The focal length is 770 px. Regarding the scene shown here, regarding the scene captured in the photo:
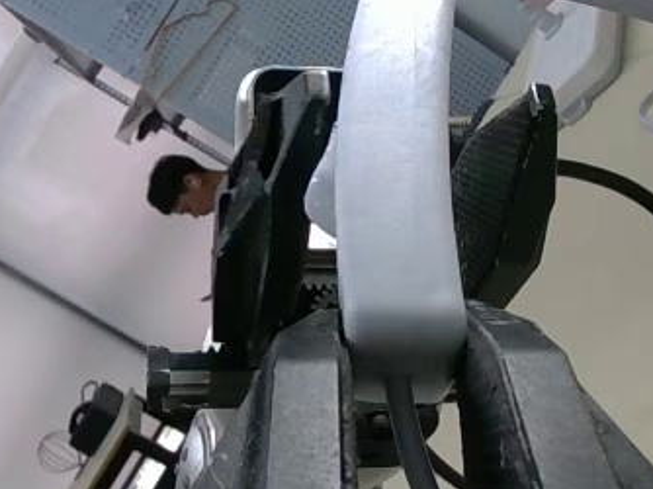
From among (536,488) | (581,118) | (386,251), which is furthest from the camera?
(581,118)

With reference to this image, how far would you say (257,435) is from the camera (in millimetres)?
71

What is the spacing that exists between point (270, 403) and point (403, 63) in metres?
0.051

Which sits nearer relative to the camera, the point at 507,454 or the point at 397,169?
the point at 507,454

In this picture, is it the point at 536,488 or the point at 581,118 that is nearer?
the point at 536,488

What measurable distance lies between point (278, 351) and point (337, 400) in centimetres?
1.1

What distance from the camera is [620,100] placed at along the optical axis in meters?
0.496

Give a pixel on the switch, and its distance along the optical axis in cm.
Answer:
[399,167], 9.5 cm

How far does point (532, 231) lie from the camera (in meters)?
0.137

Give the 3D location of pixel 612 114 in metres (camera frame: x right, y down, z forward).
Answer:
(0.183, -0.083, 0.496)

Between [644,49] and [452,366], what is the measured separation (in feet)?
1.591

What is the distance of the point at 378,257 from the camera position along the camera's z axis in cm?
9.0

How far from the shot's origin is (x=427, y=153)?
0.314ft

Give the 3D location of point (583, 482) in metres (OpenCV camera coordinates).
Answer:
(0.022, 0.020, 0.064)

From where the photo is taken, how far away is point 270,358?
0.080 metres

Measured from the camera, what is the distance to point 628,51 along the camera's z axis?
0.533 metres

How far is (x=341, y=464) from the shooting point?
0.066m
